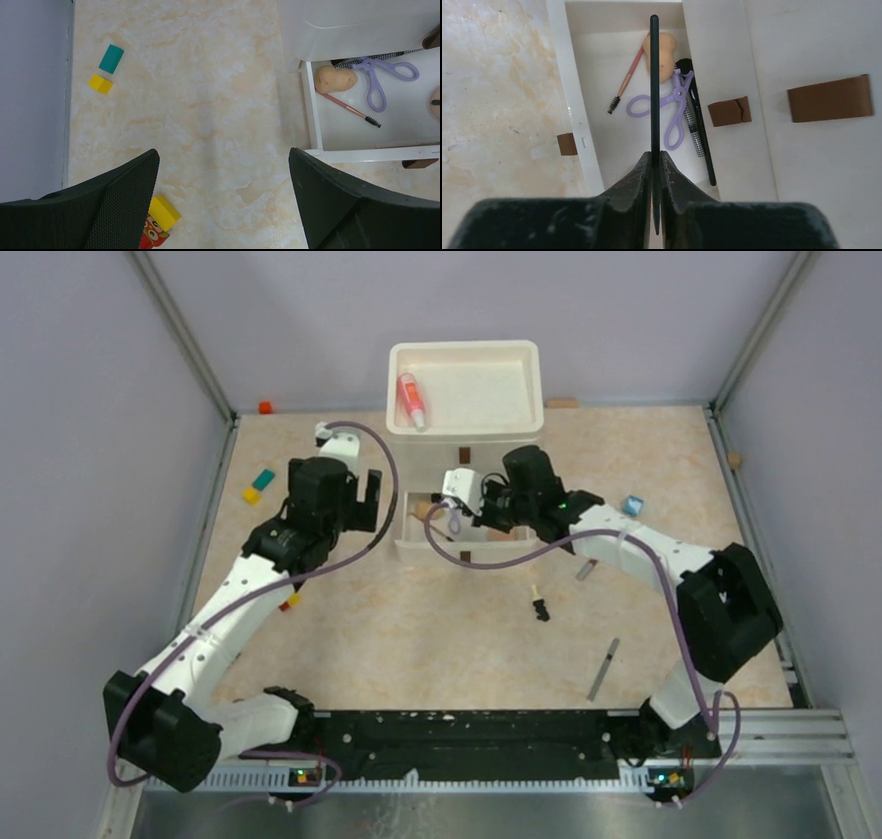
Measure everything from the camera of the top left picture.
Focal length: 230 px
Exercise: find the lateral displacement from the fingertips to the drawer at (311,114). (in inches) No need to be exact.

right 4

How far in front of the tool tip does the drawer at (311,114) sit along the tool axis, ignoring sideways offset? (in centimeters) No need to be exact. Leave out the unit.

11

